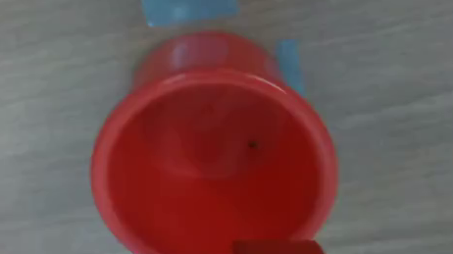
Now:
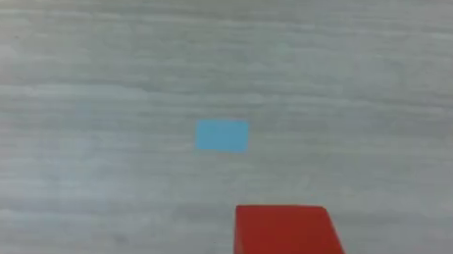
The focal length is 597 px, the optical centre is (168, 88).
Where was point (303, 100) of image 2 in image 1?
out of view
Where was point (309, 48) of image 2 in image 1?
out of view
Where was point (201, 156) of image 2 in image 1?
out of view
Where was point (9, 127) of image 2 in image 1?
[394, 151]
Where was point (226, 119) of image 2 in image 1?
out of view
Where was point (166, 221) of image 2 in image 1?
out of view
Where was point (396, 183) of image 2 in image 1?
out of view
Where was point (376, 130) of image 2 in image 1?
out of view
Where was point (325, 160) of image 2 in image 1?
out of view
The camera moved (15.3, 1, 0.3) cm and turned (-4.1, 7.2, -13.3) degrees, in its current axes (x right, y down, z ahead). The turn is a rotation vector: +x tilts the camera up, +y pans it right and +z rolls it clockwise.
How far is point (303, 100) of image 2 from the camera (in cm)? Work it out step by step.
Same point in image 1: out of view, so can't triangulate
Depth by eye ≈ 30.7 cm
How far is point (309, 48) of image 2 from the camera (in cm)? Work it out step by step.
Same point in image 1: out of view, so can't triangulate
Depth by eye ≈ 29.3 cm
